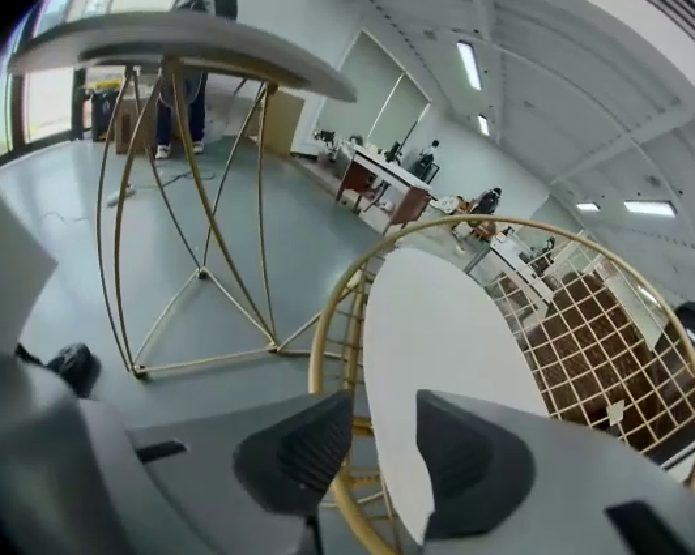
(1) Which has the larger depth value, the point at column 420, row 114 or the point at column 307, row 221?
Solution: point at column 420, row 114
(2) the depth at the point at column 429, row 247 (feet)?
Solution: 8.9
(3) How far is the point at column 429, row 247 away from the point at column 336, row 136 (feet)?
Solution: 9.9
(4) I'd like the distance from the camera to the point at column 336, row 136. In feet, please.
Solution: 12.0
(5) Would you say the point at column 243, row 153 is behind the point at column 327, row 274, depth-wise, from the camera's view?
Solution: yes
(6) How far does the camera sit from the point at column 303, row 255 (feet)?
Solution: 3.7
